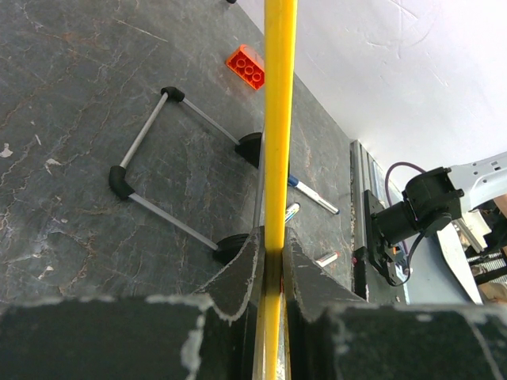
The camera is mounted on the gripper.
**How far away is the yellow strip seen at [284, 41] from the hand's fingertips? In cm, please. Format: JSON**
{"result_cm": 9.1}

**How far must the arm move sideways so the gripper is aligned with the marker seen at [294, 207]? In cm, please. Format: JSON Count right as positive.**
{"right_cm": 2.0}

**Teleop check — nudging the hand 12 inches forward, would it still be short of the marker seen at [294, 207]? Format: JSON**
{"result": false}

